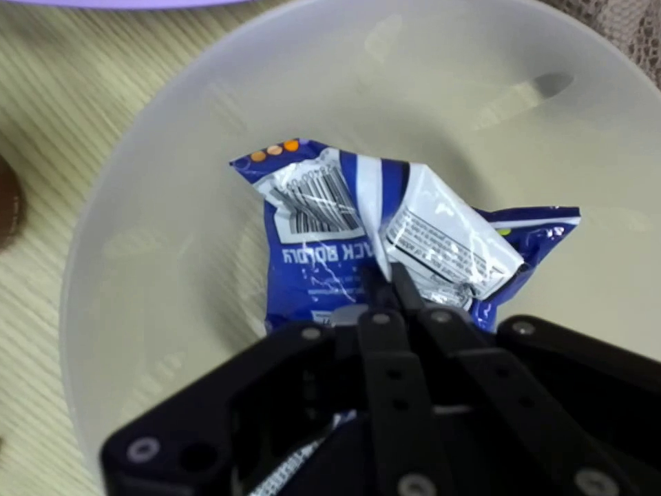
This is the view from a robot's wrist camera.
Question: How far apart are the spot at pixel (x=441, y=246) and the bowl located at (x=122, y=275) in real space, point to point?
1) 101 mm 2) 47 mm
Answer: 1)

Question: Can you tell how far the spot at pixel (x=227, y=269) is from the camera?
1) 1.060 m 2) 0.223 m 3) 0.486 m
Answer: 2)

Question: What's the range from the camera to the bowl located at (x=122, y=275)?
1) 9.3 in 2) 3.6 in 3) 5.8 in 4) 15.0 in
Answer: 3)

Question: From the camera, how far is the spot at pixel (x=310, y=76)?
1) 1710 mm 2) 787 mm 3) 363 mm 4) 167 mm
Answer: 4)

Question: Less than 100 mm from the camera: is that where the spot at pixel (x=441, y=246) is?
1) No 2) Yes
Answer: 1)

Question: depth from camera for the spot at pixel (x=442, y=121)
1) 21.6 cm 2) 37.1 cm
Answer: 1)

